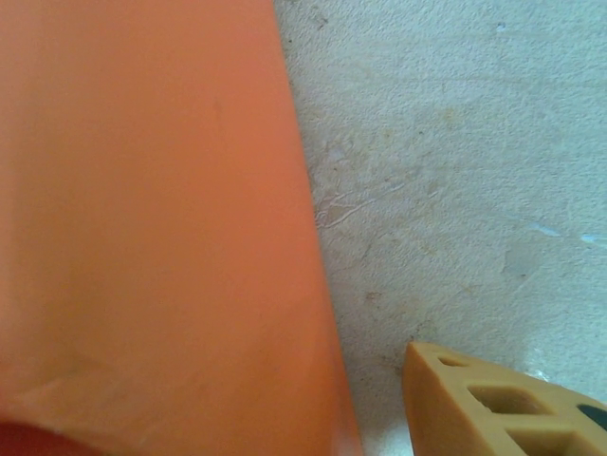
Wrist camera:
What's the range from the camera to the spot at (384, 405)?
A) 3 centimeters B) 10 centimeters C) 6 centimeters
Answer:
B
please estimate depth for the spot at (312, 126)
A) 17 centimeters B) 9 centimeters
Answer:
B
What depth would a depth sensor at the camera report for the spot at (590, 84)?
A) 7 centimeters B) 4 centimeters
Answer:
A
Check: the spot at (555, 104) nearer than 20 centimeters to camera?
A) Yes B) No
Answer:
A
